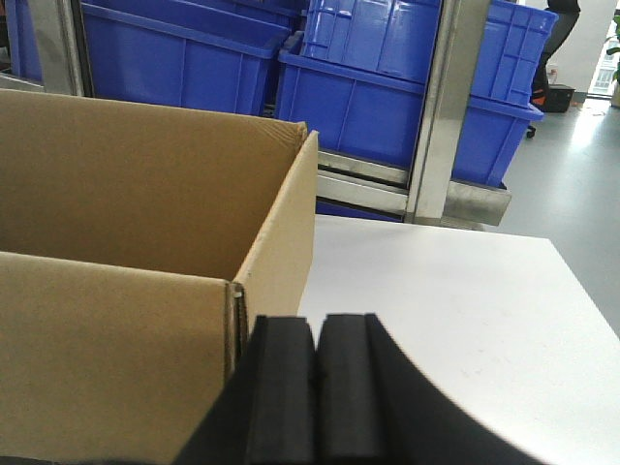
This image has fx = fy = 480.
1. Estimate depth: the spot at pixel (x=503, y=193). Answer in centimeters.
88.9
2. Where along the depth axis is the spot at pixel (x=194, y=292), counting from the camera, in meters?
0.195
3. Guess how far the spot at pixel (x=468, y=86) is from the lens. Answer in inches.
30.5
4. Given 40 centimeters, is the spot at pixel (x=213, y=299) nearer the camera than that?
Yep.
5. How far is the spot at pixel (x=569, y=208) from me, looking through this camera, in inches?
105.9
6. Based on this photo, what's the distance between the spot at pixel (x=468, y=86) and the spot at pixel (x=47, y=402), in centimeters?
72.3
